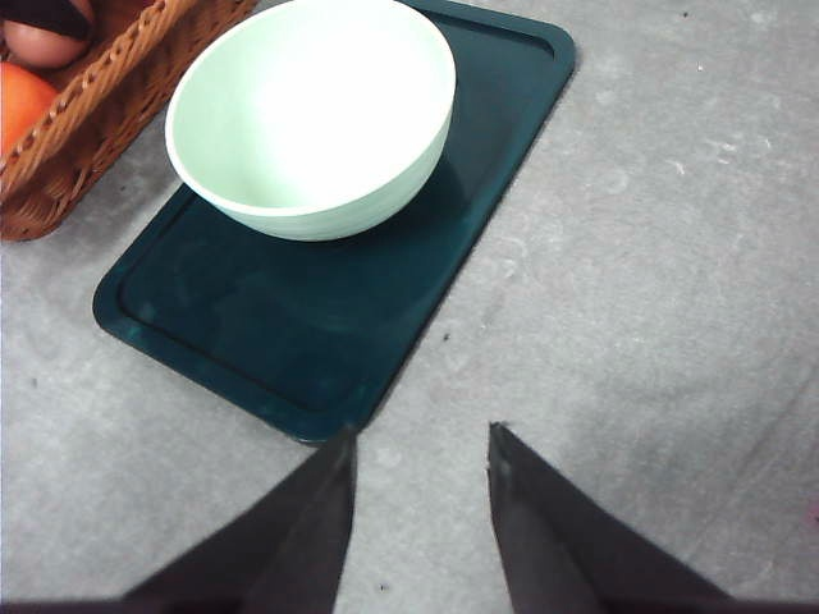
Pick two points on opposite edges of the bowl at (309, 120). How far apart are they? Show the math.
Physical span ~ 12.9 cm
Opposite edges: (166, 120), (449, 120)
Span in pixels = 449 - 166 = 283 px
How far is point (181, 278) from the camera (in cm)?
29.9
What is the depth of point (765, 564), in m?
0.209
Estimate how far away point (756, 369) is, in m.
0.239
